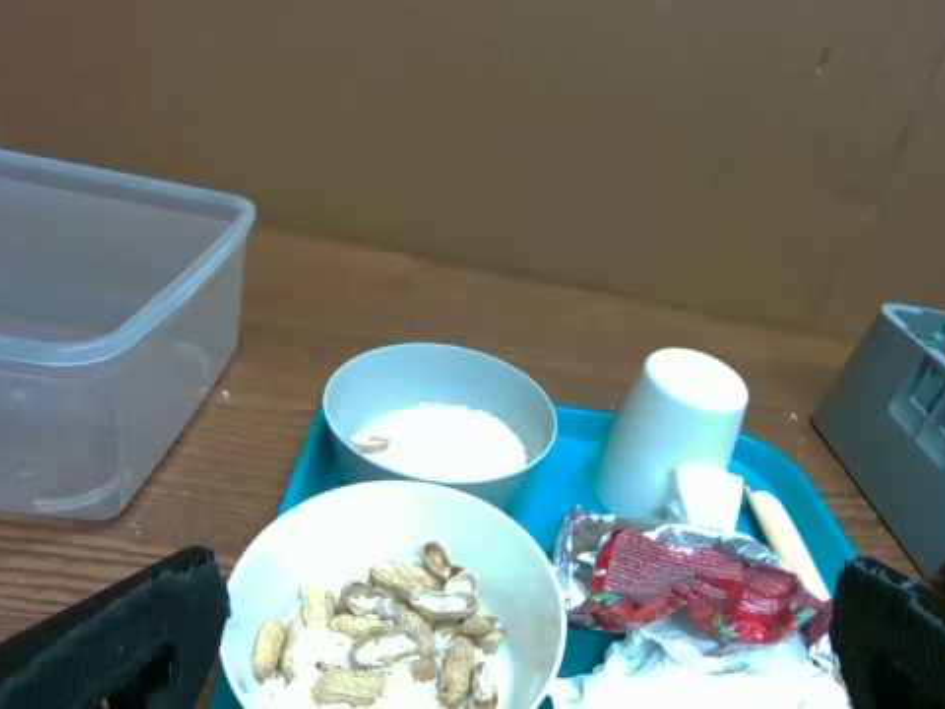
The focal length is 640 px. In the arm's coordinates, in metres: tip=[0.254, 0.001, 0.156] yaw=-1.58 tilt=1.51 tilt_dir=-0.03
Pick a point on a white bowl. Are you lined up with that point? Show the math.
White bowl: at (361, 524)
Going straight down, the gripper lands: below the image
Offset right in the image ≈ -0.042 m
Offset up in the image ≈ 0.130 m
Image right, in the arm's axes = (cos(yaw), sin(yaw)) = (cos(-1.58), sin(-1.58)) = (-0.009, -1.000)
Image up, in the arm's axes = (-sin(yaw), cos(yaw)) = (1.000, -0.009)
Move = offset right · image right + offset up · image up = -0.042 · (-0.009, -1.000) + 0.130 · (1.000, -0.009) = (0.130, 0.041) m
Target = tip + move = (0.254, 0.001) + (0.130, 0.041) = (0.384, 0.042) m
Length of the move = √(0.130² + 0.041²) = 0.136 m
Lined up (within 0.02 m)? 0.136 ≥ 0.02, so no
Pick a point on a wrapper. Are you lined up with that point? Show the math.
Wrapper: at (644, 570)
Going straight down, the gripper lands: below the image
Offset right in the image ≈ 0.068 m
Offset up in the image ≈ 0.104 m
Image right, in the arm's axes = (cos(yaw), sin(yaw)) = (cos(-1.58), sin(-1.58)) = (-0.009, -1.000)
Image up, in the arm's axes = (-sin(yaw), cos(yaw)) = (1.000, -0.009)
Move = offset right · image right + offset up · image up = 0.068 · (-0.009, -1.000) + 0.104 · (1.000, -0.009) = (0.103, -0.069) m
Target = tip + move = (0.254, 0.001) + (0.103, -0.069) = (0.357, -0.068) m
Length of the move = √(0.103² + (-0.069)²) = 0.124 m
Lined up (within 0.02 m)? 0.124 ≥ 0.02, so no
